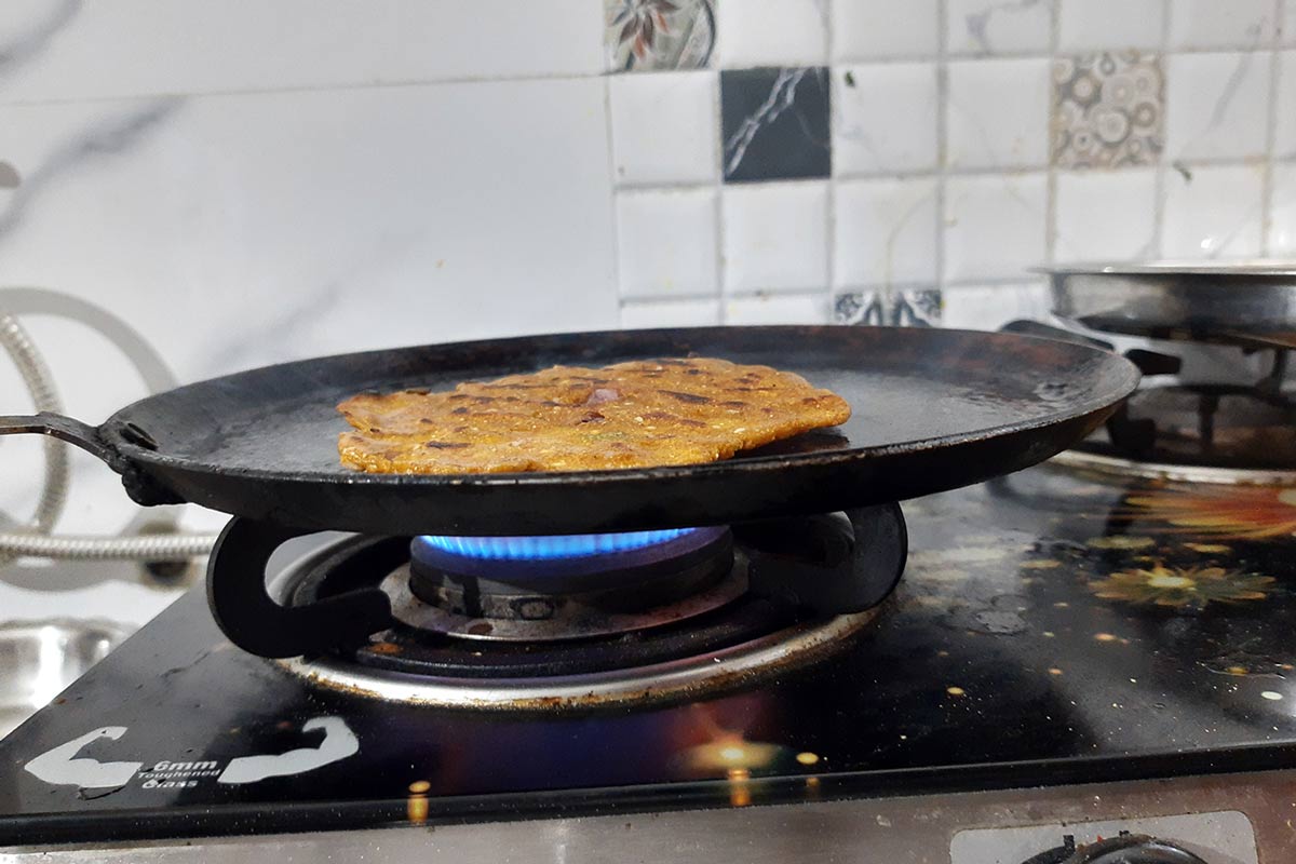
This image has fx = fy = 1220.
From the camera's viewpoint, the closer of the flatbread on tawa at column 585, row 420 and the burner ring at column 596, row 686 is the burner ring.
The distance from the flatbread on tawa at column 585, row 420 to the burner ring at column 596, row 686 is three inches.
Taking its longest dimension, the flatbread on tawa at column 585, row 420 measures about six inches.
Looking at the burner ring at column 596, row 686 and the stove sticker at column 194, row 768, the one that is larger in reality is the burner ring.
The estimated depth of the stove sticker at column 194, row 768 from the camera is eleven inches.
